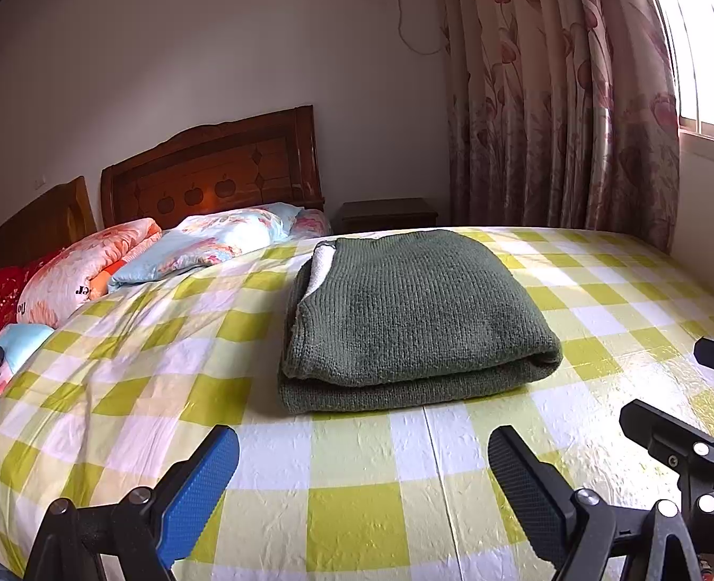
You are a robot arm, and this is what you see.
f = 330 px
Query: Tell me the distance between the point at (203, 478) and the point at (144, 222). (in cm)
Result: Approximately 151.9cm.
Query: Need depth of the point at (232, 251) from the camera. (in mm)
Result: 928mm, roughly.
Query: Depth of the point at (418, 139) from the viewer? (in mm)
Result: Somewhere near 1689mm.
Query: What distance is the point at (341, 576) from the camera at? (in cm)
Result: 11.9cm or so.
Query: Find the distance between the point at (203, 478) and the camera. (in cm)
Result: It's roughly 7.6cm from the lens.
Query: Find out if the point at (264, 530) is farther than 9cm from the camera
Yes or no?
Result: yes
